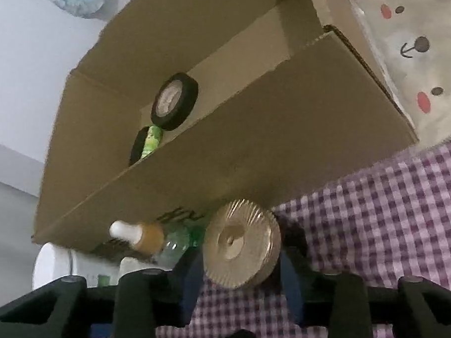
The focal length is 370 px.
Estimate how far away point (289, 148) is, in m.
0.189
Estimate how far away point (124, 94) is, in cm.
42.2
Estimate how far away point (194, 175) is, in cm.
20.3
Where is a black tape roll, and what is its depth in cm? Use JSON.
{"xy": [175, 100], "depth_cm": 38.4}
